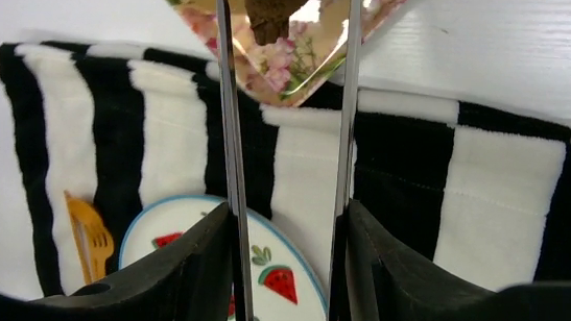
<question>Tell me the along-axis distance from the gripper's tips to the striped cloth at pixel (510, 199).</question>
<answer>5.0 cm</answer>
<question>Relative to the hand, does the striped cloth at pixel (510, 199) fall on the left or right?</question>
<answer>right</answer>
